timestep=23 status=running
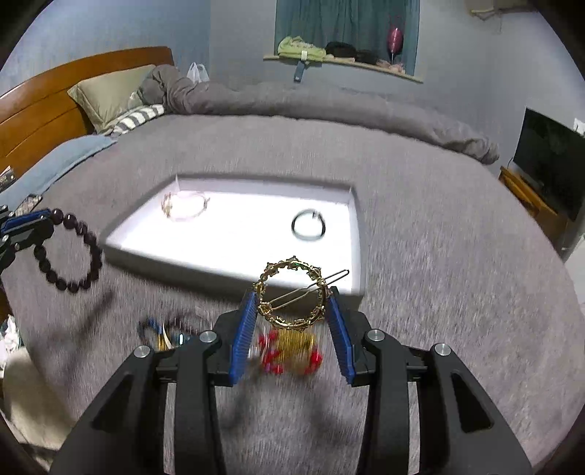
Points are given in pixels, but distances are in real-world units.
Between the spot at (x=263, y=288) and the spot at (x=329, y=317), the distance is 4.0 cm.
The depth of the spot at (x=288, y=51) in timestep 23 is 162.0 cm.
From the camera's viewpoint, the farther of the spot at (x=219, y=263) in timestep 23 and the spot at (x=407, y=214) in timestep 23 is the spot at (x=407, y=214) in timestep 23.
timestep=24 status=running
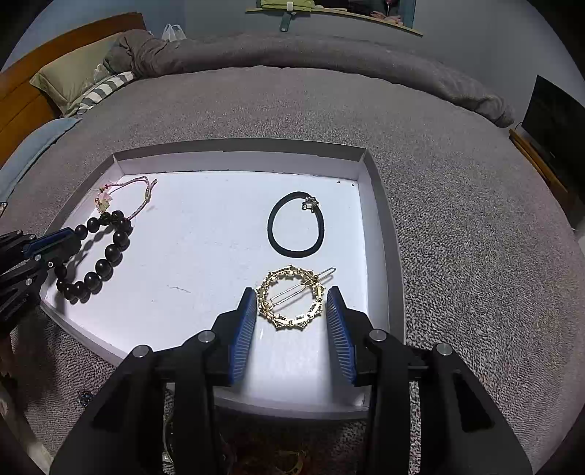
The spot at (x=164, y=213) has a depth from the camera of 17.8 cm.
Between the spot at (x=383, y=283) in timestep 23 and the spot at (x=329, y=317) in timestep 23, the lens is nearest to the spot at (x=329, y=317) in timestep 23.
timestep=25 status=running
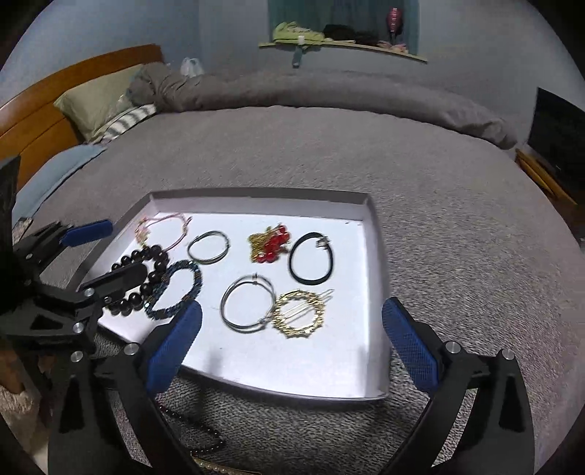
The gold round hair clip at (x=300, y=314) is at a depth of 16.5 cm.
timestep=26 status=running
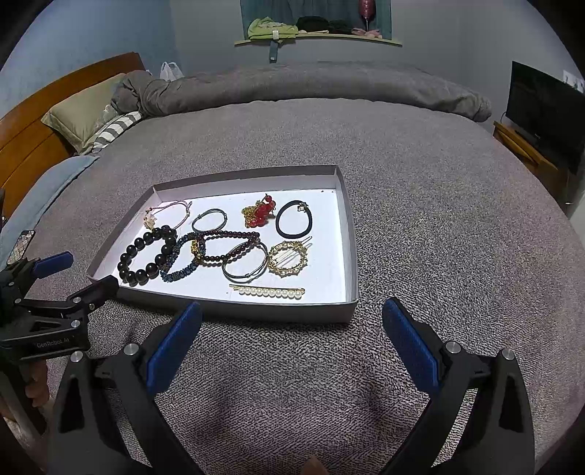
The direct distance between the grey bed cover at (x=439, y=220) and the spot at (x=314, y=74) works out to 71.6 cm.
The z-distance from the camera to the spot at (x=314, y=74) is 64.9 cm.
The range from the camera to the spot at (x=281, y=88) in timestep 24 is 39.7 cm.
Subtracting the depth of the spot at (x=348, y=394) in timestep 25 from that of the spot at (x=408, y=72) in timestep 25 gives 132.4 cm.
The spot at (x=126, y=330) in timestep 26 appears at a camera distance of 17.1 cm.
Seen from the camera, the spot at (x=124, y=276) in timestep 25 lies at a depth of 11.9 cm.
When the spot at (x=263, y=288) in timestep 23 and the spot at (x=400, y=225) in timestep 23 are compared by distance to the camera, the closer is the spot at (x=263, y=288) in timestep 23.
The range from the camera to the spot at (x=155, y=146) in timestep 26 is 54.6 cm.
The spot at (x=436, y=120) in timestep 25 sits 55.3 cm from the camera.
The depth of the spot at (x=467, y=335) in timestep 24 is 10.6 cm.
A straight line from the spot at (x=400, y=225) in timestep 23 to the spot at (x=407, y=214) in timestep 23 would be 4.2 cm long.
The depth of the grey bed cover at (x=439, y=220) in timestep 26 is 23.1 cm.
